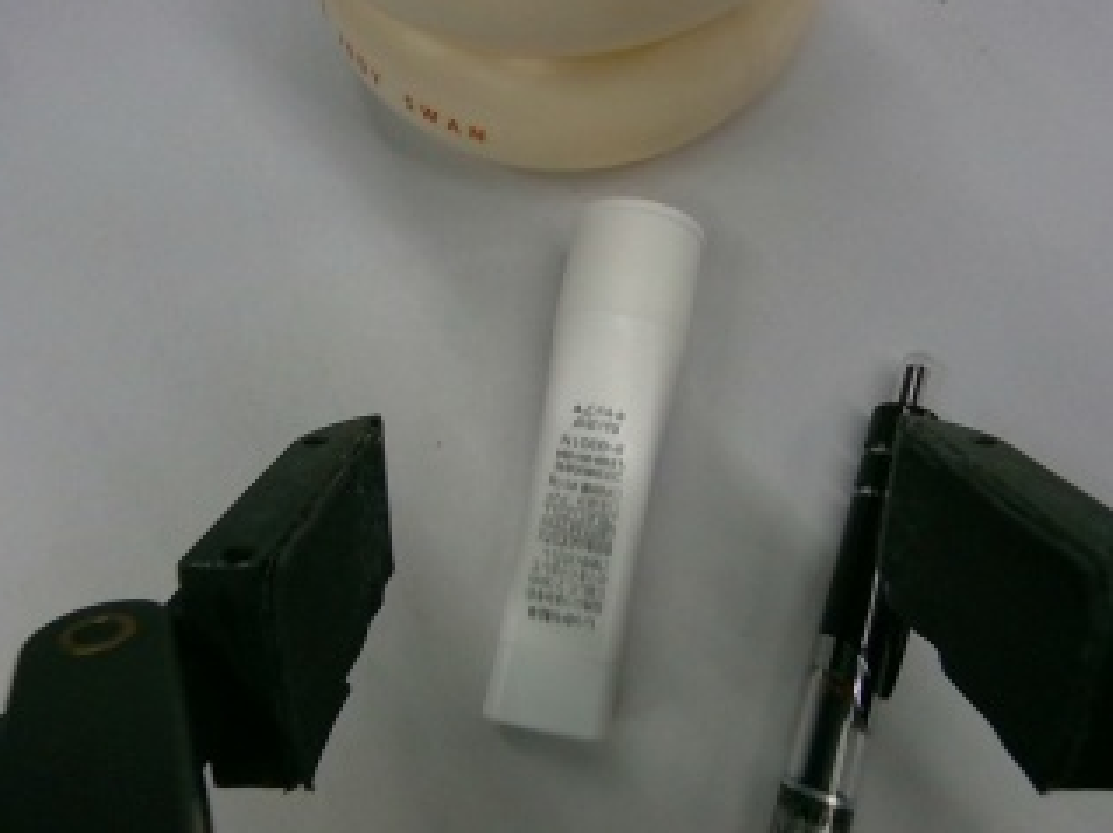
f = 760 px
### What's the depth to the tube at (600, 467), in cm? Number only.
12.3

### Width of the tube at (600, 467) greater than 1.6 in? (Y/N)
N

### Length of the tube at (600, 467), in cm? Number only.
8.8

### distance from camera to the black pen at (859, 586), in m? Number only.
0.128

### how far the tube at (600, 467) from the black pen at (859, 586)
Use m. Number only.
0.049

